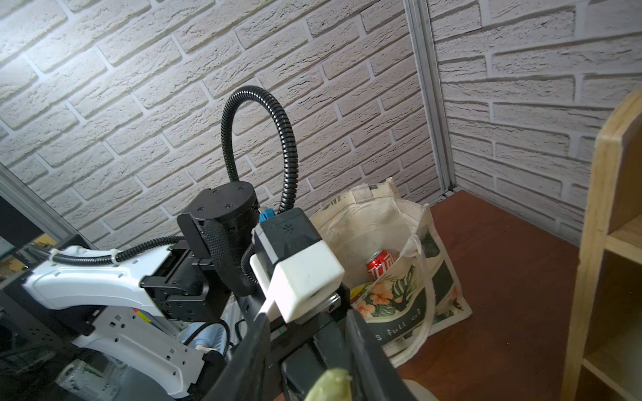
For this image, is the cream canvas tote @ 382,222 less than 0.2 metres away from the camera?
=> Nope.
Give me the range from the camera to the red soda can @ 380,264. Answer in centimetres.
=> Roughly 47.1 centimetres.
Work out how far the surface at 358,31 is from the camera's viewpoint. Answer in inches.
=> About 21.5 inches.
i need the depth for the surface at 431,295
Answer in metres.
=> I'd estimate 0.330 metres.
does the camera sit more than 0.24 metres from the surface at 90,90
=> Yep.
